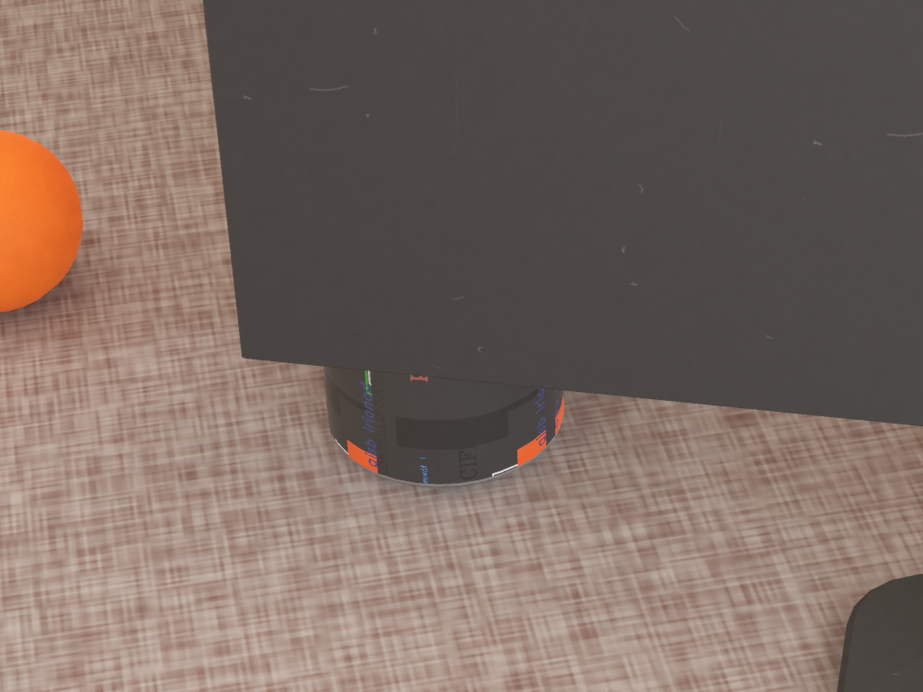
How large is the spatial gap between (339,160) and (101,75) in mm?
430

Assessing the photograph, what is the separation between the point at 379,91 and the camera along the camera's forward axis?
1.909ft

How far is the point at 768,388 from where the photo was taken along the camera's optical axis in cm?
60.7

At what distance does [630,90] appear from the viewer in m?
0.57

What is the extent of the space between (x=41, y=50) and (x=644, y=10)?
51.2cm

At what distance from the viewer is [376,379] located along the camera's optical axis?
30.46 inches

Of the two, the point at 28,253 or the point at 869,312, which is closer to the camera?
the point at 869,312

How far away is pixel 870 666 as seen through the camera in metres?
0.71

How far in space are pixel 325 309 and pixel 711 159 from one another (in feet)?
0.34

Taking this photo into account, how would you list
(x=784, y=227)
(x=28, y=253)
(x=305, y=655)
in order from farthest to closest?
(x=28, y=253), (x=305, y=655), (x=784, y=227)

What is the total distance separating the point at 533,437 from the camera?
795mm

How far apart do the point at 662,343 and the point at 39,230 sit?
30.8 centimetres

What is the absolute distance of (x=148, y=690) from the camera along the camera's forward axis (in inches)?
28.75

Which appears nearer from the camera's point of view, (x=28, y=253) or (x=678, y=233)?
(x=678, y=233)

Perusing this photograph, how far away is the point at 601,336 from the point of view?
60.9cm

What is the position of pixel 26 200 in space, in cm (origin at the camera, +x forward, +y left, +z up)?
(84.8, 14.1, 4.7)

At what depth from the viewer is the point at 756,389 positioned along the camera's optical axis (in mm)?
608

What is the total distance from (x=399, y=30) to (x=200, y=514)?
25.9 centimetres

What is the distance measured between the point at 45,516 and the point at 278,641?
95 millimetres

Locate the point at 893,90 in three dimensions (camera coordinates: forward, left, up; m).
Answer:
(0.554, -0.092, 0.054)

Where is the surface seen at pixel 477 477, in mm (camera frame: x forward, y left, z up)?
(791, -5, -40)

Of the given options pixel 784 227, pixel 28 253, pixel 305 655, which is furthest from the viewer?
pixel 28 253
